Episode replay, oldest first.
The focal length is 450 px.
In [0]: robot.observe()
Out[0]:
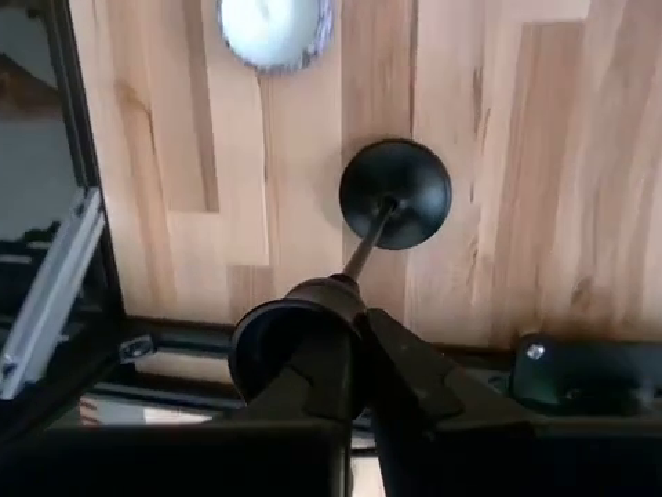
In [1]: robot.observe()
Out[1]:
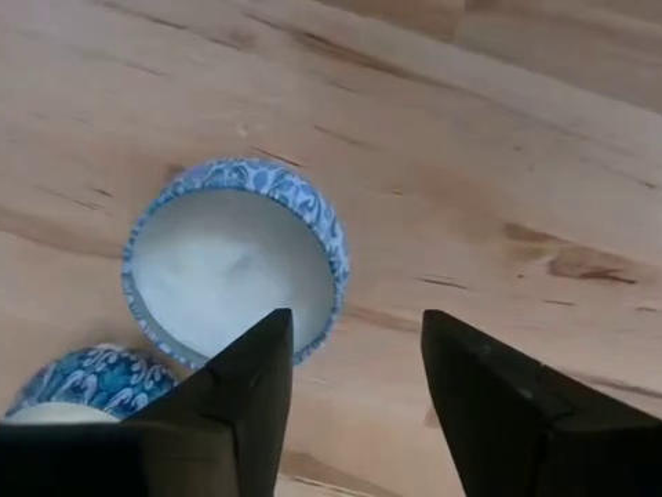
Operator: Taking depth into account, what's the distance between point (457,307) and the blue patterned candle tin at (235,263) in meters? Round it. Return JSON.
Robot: {"result_m": 0.08}
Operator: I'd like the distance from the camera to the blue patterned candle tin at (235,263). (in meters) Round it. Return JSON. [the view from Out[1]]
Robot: {"result_m": 0.13}
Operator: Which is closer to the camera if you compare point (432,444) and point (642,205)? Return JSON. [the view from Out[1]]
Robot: {"result": "point (642,205)"}
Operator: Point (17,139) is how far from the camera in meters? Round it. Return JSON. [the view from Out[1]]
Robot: {"result_m": 0.14}
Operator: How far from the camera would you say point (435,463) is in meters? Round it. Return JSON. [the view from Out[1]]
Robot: {"result_m": 0.19}
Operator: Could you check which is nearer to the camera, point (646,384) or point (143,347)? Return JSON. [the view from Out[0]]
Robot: {"result": "point (646,384)"}
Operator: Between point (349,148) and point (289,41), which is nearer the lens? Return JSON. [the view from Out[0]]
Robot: {"result": "point (289,41)"}
